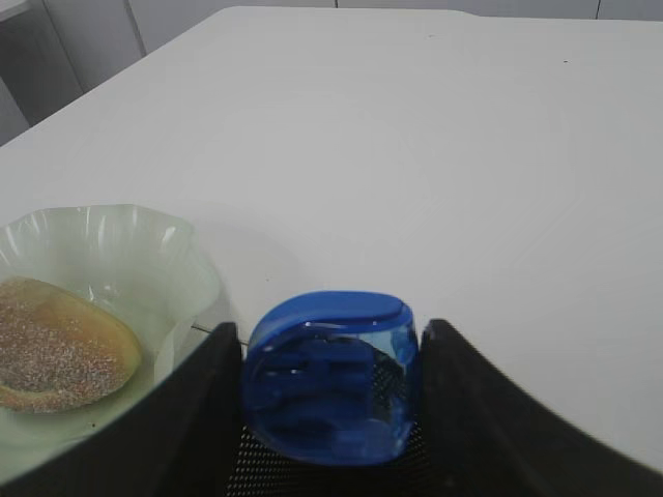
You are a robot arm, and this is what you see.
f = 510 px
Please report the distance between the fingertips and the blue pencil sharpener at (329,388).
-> 0.013 metres
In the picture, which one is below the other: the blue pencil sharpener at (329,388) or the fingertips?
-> the blue pencil sharpener at (329,388)
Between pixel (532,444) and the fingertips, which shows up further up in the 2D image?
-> the fingertips
